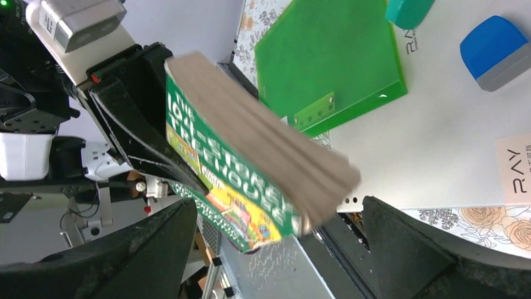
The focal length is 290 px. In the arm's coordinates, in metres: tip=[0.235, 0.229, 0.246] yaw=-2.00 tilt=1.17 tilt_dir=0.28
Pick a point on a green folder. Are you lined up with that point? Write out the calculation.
Green folder: at (330, 74)
Where the gripper would land if lowered vertically: (481, 171)
Error right in the image ≈ -0.206 m
Error up in the image ≈ 0.123 m
Image right, in the arm's axes = (cos(yaw), sin(yaw)) = (cos(-2.00), sin(-2.00)) = (-0.416, -0.909)
Image up, in the arm's axes = (-sin(yaw), cos(yaw)) = (0.909, -0.416)
Move = error right × image right + error up × image up = -0.206 × (-0.416, -0.909) + 0.123 × (0.909, -0.416) = (0.198, 0.136) m
Goal = tip + move = (0.235, 0.229) + (0.198, 0.136) = (0.433, 0.365) m
Length of the move = √(0.198² + 0.136²) = 0.240 m
Lined up (within 0.02 m)? 0.240 ≥ 0.02, so no
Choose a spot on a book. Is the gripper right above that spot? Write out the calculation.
Book: at (278, 181)
Where the gripper would land if lowered vertically: (481, 171)
Error right in the image ≈ 0.008 m, after correcting for the viewing angle (in raw pixels, the point is left of the landing spot)
Error up in the image ≈ 0.012 m, after correcting for the viewing angle (in raw pixels, the point is below the landing spot)
Image right, in the arm's axes = (cos(yaw), sin(yaw)) = (cos(-2.00), sin(-2.00)) = (-0.416, -0.909)
Image up, in the arm's axes = (-sin(yaw), cos(yaw)) = (0.909, -0.416)
Move = error right × image right + error up × image up = 0.008 × (-0.416, -0.909) + 0.012 × (0.909, -0.416) = (0.008, -0.012) m
Goal = tip + move = (0.235, 0.229) + (0.008, -0.012) = (0.243, 0.217) m
Length of the move = √(0.008² + (-0.012)²) = 0.014 m
Lined up (within 0.02 m)? 0.014 < 0.02, so yes
